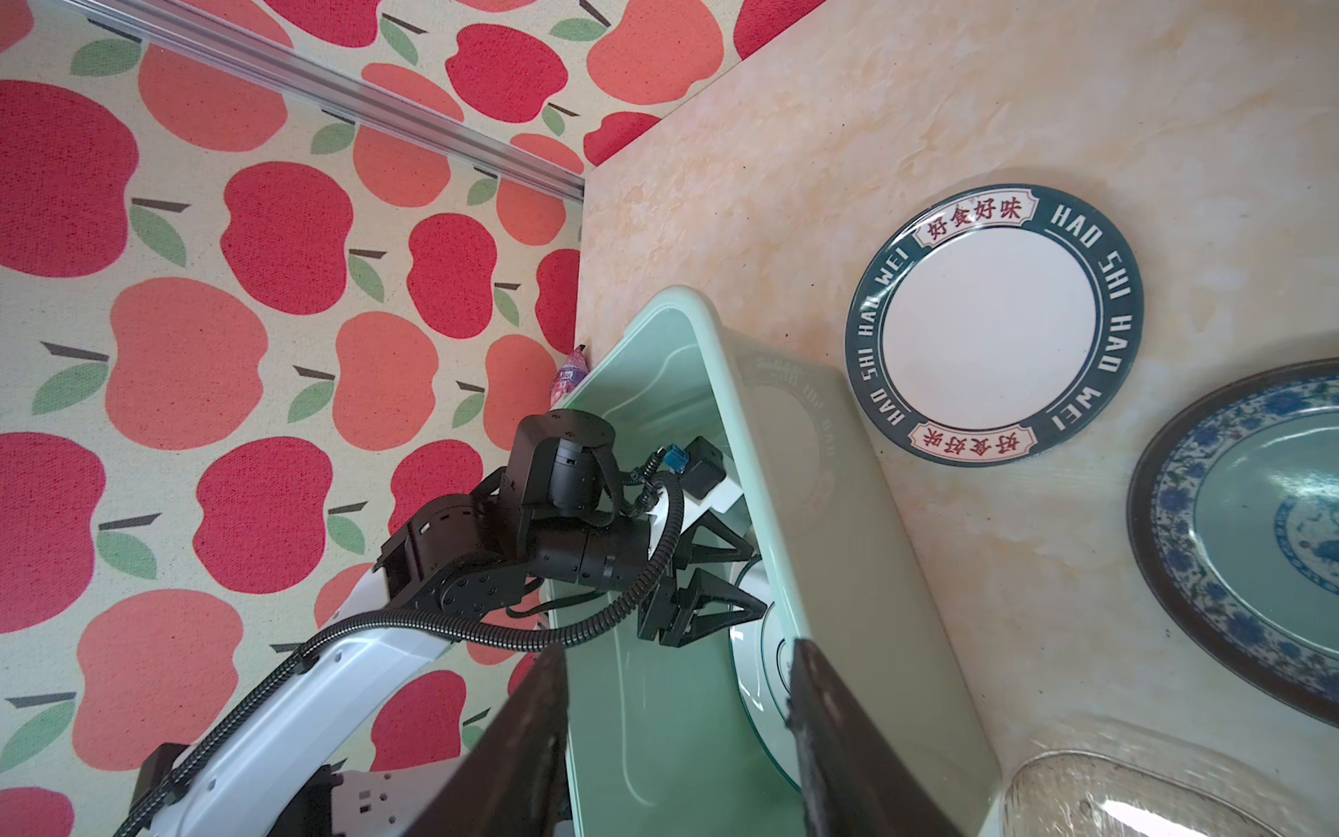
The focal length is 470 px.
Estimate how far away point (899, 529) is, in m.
0.35
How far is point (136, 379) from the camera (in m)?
0.52
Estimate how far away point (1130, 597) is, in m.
0.27
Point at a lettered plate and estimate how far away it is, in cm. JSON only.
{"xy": [997, 306], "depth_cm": 32.8}
